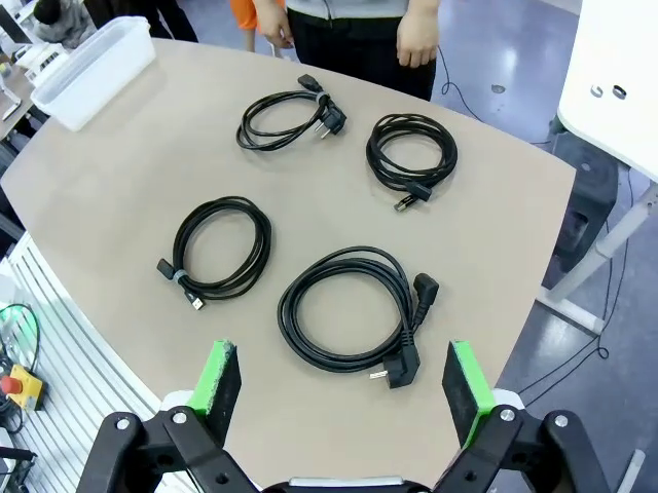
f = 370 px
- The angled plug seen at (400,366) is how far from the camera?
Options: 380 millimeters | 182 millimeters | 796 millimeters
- 380 millimeters
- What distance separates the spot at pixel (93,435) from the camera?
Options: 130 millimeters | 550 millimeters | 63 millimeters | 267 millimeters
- 550 millimeters
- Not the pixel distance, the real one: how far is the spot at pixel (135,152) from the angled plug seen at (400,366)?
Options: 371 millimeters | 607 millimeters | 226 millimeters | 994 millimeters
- 607 millimeters
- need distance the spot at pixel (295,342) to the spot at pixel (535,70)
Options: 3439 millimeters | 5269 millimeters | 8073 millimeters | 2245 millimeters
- 2245 millimeters
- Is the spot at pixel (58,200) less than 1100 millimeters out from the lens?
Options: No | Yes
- Yes
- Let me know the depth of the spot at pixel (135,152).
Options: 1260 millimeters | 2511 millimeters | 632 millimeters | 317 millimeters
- 632 millimeters
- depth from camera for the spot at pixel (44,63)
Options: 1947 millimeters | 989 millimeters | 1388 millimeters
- 989 millimeters
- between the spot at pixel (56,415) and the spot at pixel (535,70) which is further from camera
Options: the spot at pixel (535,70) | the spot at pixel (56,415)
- the spot at pixel (535,70)
